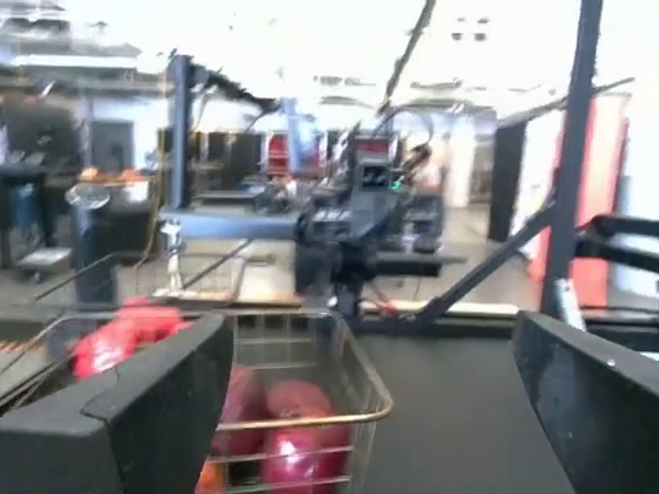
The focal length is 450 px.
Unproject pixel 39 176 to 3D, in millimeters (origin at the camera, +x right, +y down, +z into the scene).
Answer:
(-2549, -622, 3917)

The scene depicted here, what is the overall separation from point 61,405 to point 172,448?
20mm

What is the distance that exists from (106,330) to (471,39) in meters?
4.360

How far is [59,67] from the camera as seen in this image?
4.343 m

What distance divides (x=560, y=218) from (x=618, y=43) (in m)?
3.547

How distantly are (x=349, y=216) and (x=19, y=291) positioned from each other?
378.5 cm

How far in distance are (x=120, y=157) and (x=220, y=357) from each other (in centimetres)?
480.2

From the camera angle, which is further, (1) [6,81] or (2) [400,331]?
(1) [6,81]

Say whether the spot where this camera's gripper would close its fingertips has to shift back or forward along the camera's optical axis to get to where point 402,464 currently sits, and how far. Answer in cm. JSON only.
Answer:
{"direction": "forward", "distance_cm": 30.4}

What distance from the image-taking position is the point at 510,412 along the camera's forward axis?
513 mm

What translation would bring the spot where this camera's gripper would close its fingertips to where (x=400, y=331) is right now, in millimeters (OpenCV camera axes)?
(113, 129, 673)

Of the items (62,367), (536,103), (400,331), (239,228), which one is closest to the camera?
(62,367)

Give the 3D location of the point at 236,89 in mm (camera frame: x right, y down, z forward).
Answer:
(-284, -483, 1371)

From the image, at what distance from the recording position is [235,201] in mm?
1337

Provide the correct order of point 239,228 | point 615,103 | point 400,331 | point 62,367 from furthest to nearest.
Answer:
point 615,103 → point 239,228 → point 400,331 → point 62,367

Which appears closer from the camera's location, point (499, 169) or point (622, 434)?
point (622, 434)

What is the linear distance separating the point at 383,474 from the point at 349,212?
33.1cm

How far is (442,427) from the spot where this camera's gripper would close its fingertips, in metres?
0.424

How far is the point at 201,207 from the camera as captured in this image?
1248 millimetres

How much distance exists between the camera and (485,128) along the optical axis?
430.6 cm

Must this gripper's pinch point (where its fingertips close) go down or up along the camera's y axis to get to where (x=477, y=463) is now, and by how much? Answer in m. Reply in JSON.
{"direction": "down", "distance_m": 0.186}

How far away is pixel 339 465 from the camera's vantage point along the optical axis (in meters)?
0.346

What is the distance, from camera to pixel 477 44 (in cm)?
408.9

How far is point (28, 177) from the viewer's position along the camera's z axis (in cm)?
387.6

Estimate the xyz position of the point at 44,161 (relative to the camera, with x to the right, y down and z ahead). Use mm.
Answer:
(-2509, -757, 3931)

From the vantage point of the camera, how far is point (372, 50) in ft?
13.334
